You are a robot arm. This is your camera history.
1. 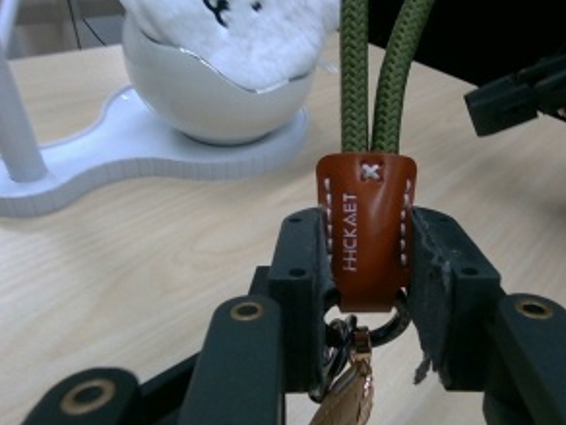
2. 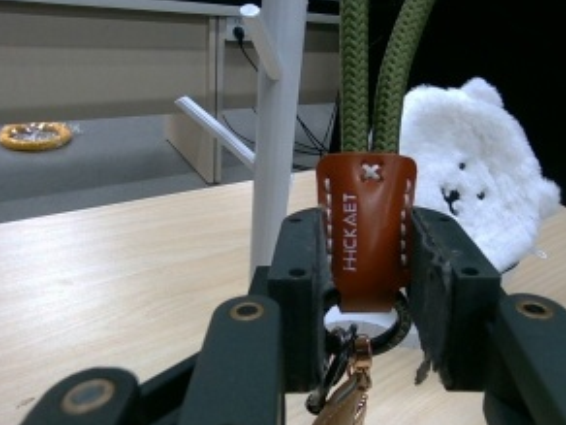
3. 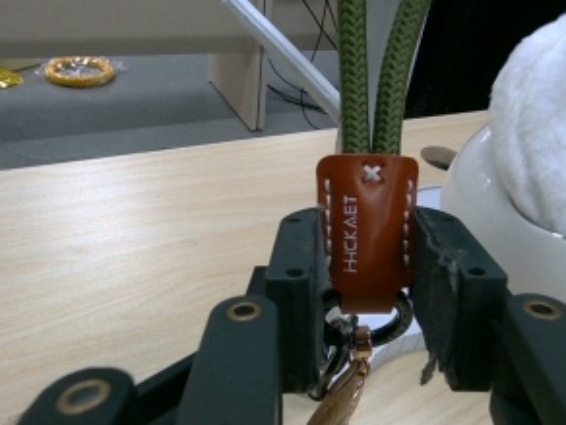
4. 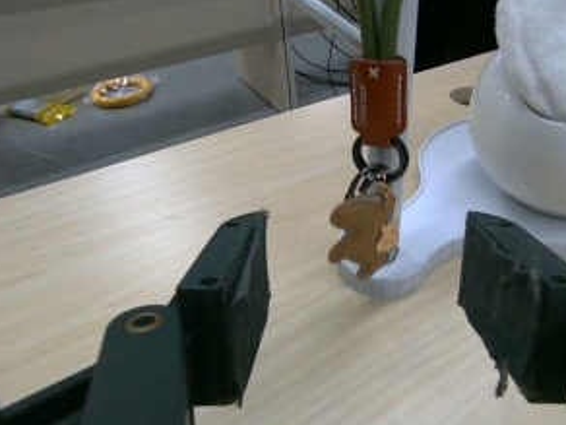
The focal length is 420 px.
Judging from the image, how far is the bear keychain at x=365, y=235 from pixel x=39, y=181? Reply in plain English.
The real-world distance between the bear keychain at x=365, y=235 and pixel x=39, y=181 is approximately 160.0 cm.
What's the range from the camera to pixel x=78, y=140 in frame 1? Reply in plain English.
The distance between the camera and pixel x=78, y=140 in frame 1 comes out to 31.8 cm.
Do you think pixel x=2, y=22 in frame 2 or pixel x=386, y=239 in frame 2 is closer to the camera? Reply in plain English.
Of pixel x=2, y=22 in frame 2 and pixel x=386, y=239 in frame 2, the camera is closer to pixel x=386, y=239 in frame 2.
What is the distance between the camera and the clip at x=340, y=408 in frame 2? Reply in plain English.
Seen from the camera, the clip at x=340, y=408 in frame 2 lies at a depth of 8.8 cm.
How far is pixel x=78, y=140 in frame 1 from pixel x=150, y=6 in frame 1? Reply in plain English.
Measured point to point, pixel x=78, y=140 in frame 1 and pixel x=150, y=6 in frame 1 are 11.4 cm apart.
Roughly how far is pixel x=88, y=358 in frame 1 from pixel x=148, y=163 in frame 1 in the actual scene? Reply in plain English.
The segment joining pixel x=88, y=358 in frame 1 and pixel x=148, y=163 in frame 1 has a length of 14.6 cm.
